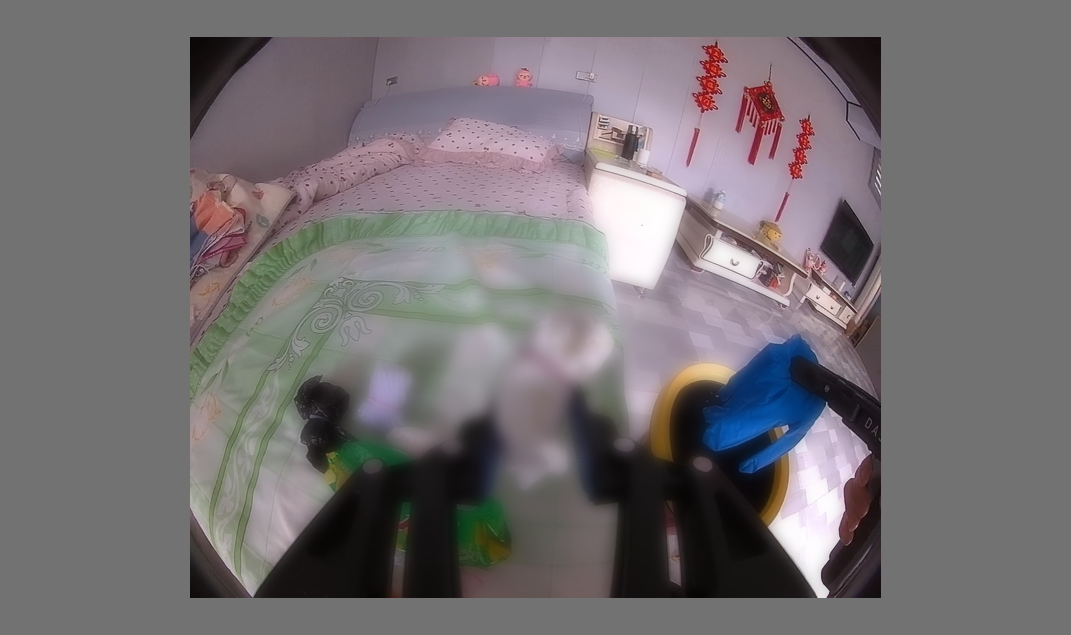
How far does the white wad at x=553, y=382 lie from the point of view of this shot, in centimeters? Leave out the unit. 10.3
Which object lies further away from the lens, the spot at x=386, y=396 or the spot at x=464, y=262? spot at x=464, y=262
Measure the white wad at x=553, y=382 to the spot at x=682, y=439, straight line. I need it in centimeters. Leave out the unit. 28.3
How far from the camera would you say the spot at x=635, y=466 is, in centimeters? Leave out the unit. 6.6
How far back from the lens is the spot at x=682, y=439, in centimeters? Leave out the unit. 28.3
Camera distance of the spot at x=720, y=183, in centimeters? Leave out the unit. 168.7
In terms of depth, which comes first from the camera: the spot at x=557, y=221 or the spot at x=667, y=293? spot at x=557, y=221
